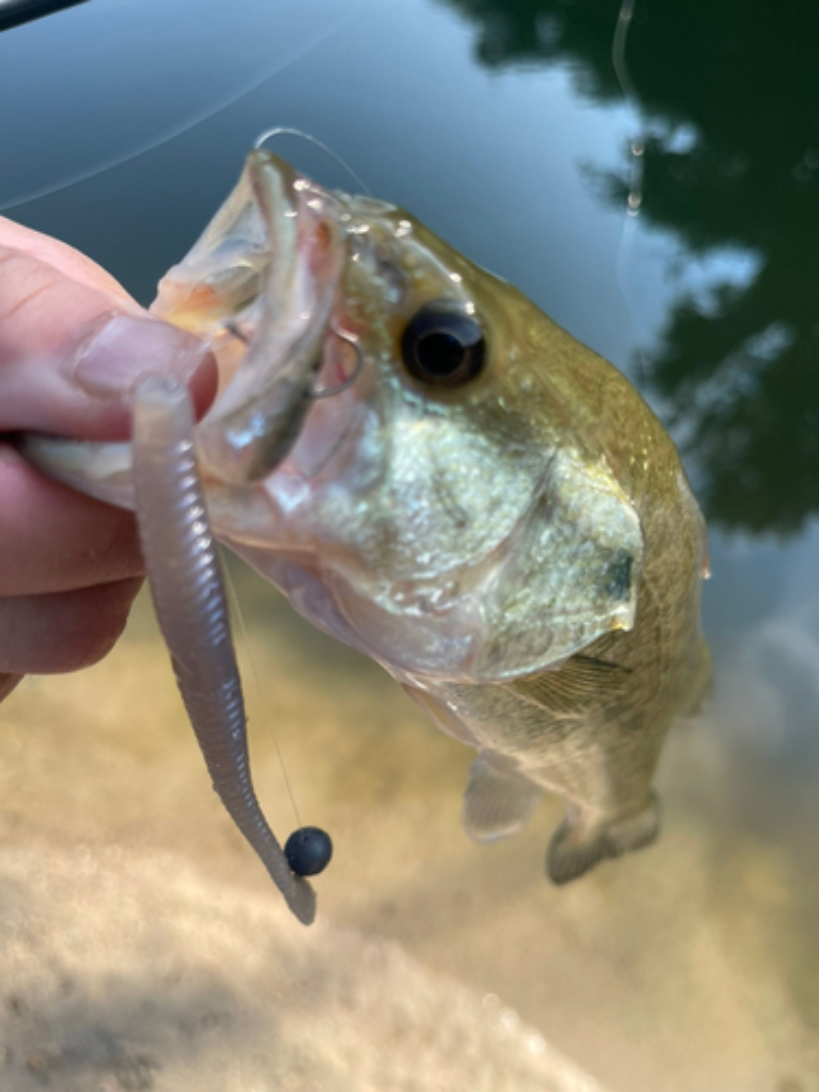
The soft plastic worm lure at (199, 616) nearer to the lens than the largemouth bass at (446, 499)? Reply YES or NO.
YES
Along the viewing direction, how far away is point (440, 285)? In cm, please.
12.0 centimeters
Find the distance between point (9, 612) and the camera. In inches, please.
5.7 inches
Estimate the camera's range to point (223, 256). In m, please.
0.119 meters
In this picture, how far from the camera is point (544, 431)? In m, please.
0.131 meters
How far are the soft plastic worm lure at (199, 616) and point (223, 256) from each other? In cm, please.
5.5 centimeters
